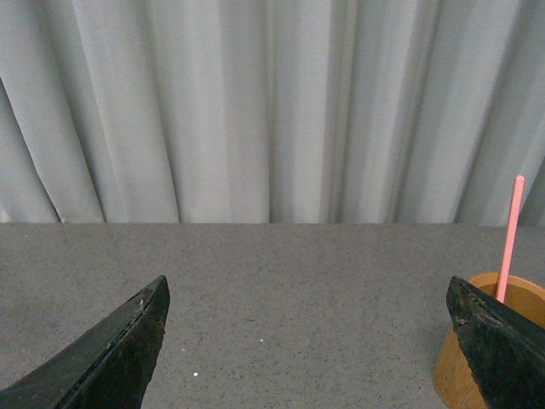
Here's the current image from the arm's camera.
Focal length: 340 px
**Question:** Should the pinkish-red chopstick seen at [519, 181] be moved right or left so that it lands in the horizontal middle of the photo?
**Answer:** Left.

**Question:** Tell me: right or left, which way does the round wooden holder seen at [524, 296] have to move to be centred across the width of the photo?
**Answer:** Left.

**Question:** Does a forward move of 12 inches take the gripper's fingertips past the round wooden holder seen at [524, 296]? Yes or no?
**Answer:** Yes.

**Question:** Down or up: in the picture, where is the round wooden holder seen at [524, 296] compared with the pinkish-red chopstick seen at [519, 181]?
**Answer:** Down.

